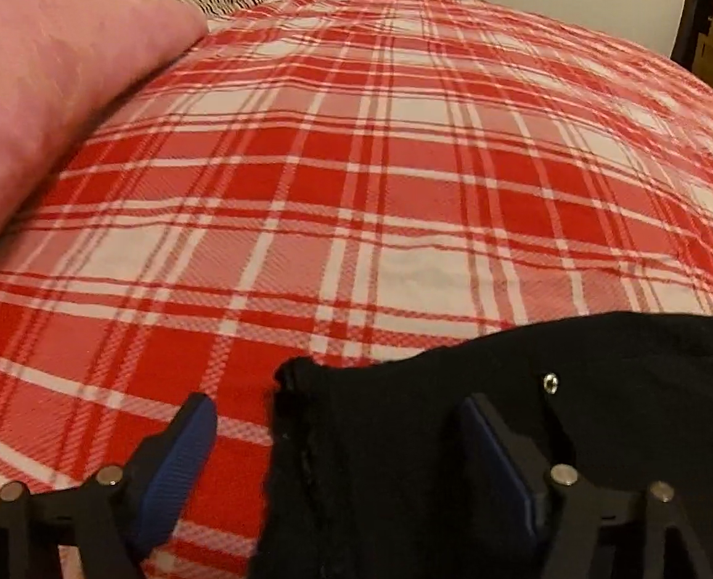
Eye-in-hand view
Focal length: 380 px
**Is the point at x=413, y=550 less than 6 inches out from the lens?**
yes

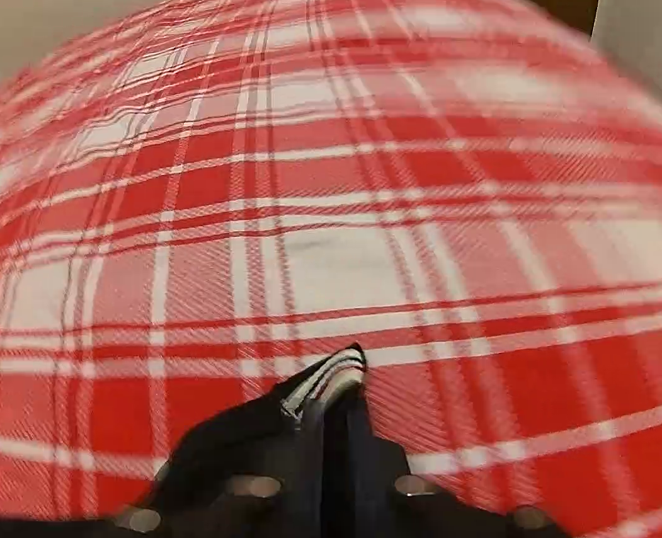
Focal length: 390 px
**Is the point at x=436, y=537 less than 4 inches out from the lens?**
yes

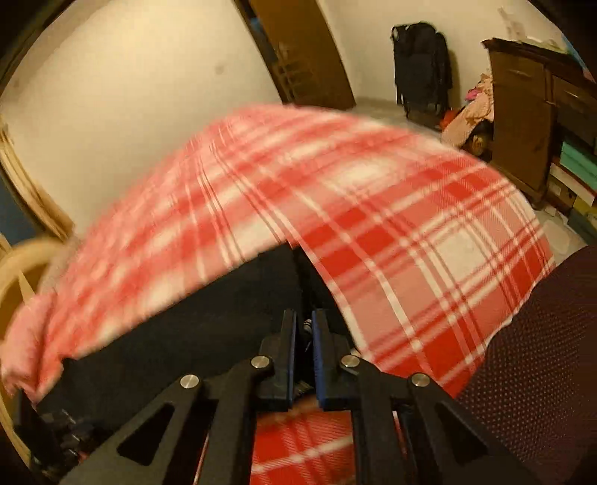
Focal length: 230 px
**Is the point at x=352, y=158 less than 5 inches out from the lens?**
no

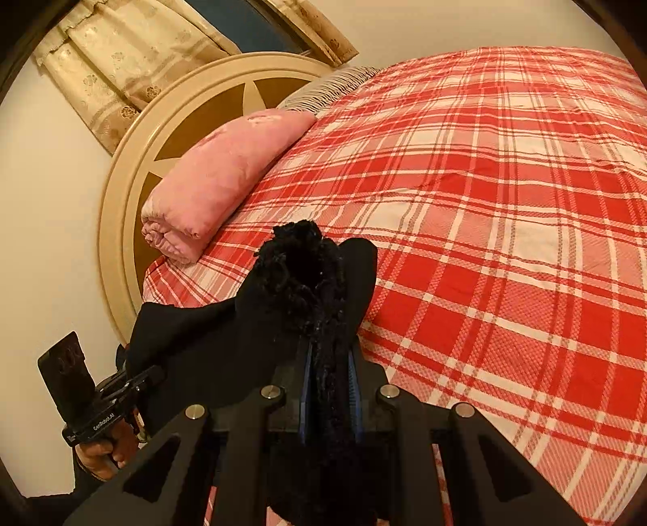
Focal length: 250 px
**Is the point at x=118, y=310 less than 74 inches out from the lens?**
yes

